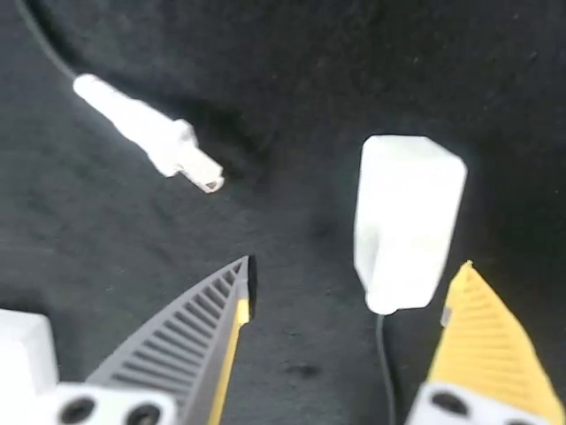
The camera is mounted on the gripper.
the white two-prong plug at pixel <146, 136> camera distance (inches) = 5.0
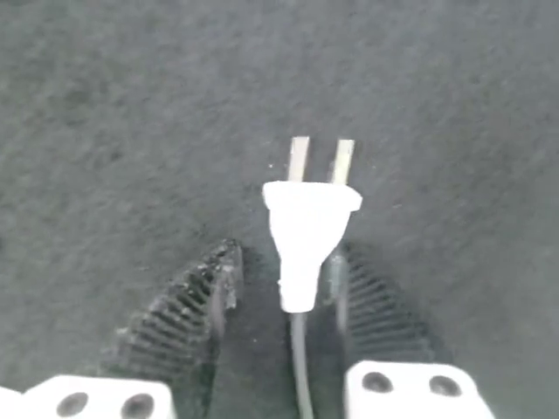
the point at <213, 403> camera distance (inches) = 5.0
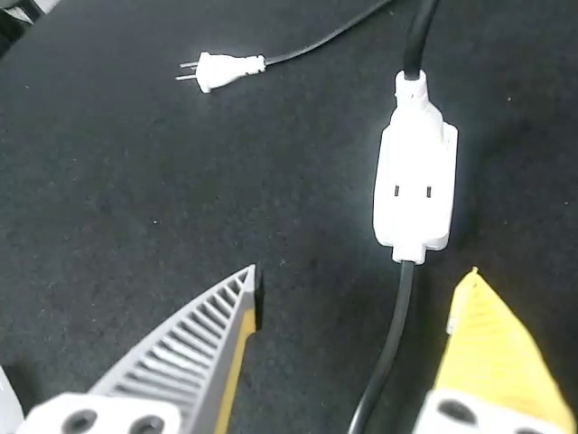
the point at <200, 254> camera distance (inches) = 8.1
